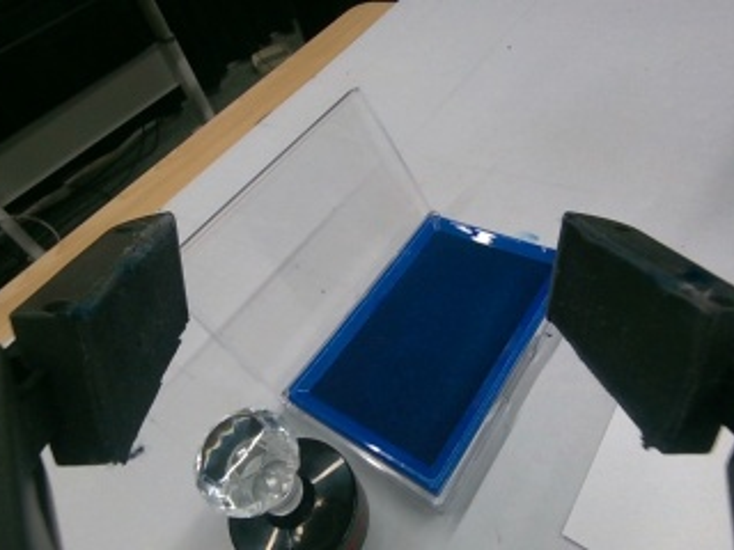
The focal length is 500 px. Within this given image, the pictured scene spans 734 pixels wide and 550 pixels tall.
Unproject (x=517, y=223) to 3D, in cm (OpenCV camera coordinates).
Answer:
(8.6, -3.0, 29.0)

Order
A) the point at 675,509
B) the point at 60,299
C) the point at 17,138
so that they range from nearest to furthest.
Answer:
the point at 60,299 → the point at 675,509 → the point at 17,138

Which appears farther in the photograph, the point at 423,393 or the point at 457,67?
the point at 457,67

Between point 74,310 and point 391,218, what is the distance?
0.236 m

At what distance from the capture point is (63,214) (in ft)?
5.515

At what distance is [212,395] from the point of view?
0.846ft

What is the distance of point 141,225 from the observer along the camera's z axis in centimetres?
9.4

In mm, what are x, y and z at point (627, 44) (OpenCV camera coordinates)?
(196, -175, 384)

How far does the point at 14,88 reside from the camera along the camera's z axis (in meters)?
1.365

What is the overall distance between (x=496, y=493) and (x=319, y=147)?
6.74 inches

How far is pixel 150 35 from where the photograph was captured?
1.628 metres

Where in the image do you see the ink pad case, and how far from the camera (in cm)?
(441, 344), 23.1 cm

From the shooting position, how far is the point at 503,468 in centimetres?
20.3

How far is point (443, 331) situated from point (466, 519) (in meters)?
0.080

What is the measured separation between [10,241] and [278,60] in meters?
1.259

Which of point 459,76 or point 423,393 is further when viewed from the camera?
point 459,76

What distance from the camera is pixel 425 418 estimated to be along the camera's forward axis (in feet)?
0.685

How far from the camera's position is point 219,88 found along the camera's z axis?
2016mm

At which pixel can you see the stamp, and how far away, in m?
[274, 486], 0.154 m
